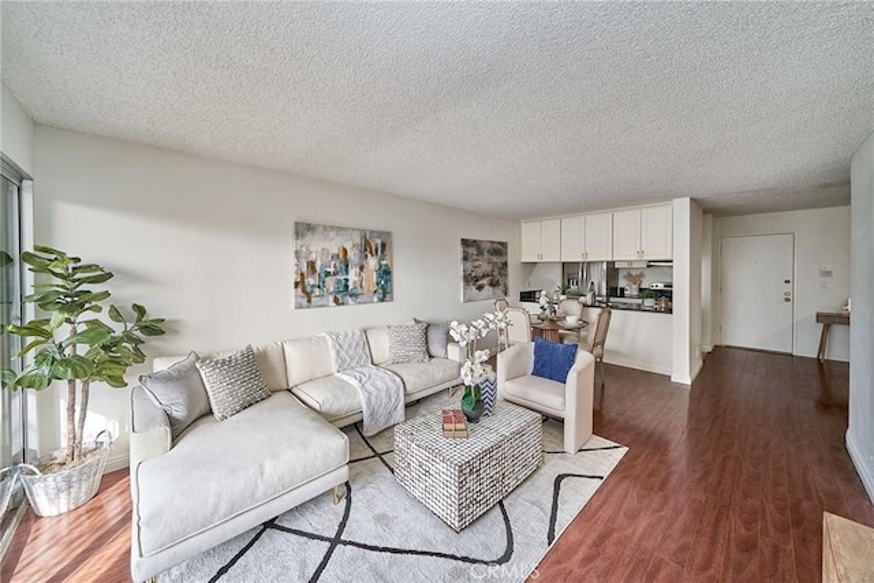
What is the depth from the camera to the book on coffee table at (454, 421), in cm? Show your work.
Edge pixels: (454, 408), (454, 438)
Real size across the view ≈ 18.4 cm
Size in the image = 438 − 408 = 30 px
Focal length ≈ 340 px
Distance = focal length × real size ÷ size in the image = 340 × 18.4 ÷ 30 = 208.5 cm
